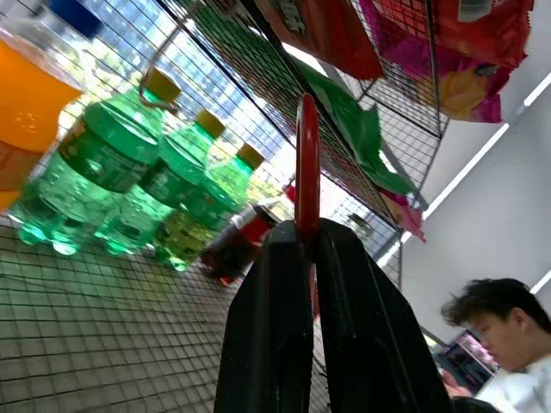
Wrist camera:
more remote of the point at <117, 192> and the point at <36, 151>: the point at <117, 192>
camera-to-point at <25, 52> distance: 19.8 centimetres
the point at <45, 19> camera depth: 20.1 centimetres
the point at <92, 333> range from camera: 23.0 centimetres
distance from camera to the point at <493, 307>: 89.9 centimetres
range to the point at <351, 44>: 14.8 centimetres
